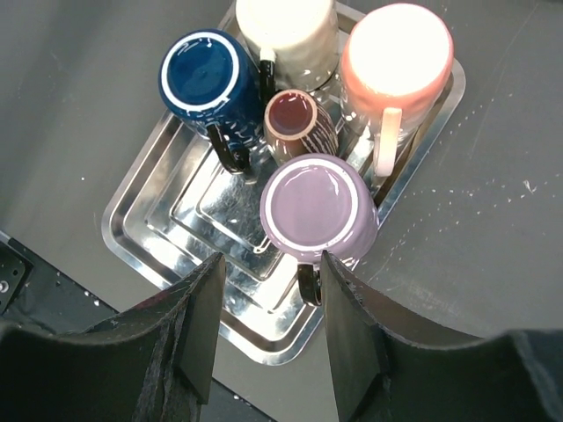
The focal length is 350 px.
Can you tell me which is farther away, pixel 6,234 or pixel 478,52?
Pixel 6,234.
Estimate the distance from the camera to pixel 50,179. Use inches.
Approximately 16 inches.
Can you tell if pixel 435,186 is more than 30 inches away from the camera?
No.
What is the true 3D distance from pixel 6,234 to pixel 235,127? Use inches.
Approximately 13 inches.
How far away does pixel 431,123 sit from the point where this was shot? Use inches.
Approximately 13 inches.
Camera-to-pixel 262,117 range? Use inches.
Approximately 13 inches.
How far from pixel 262,117 is pixel 50,179? Use inches.
Approximately 11 inches.
